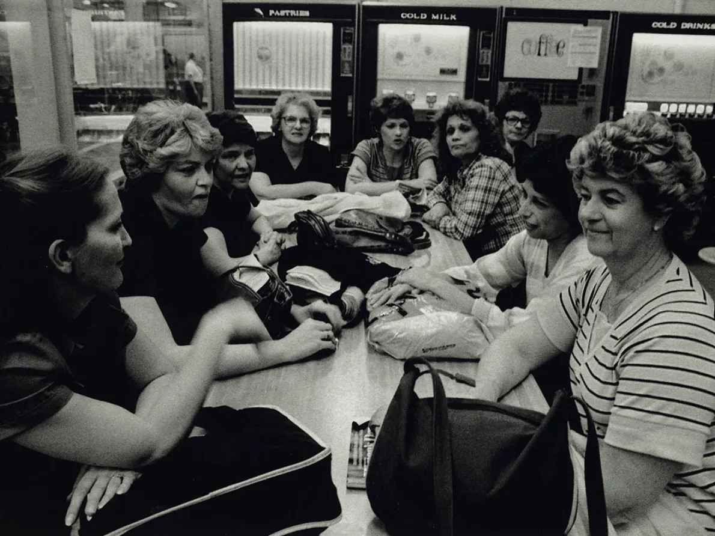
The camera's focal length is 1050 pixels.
| the plastic bag at (426, 329) camera distance (metres) | 2.2 |
| the necklace compared to the leather purse at (362, 231), nearer | necklace |
| estimated depth of the white cloth on table (metres) | 3.2 |
| the leather purse at (362, 231) measured length (metres) | 0.4 |
| line length the necklace at (631, 290) to the leather purse at (362, 231) (metres) | 1.2 |
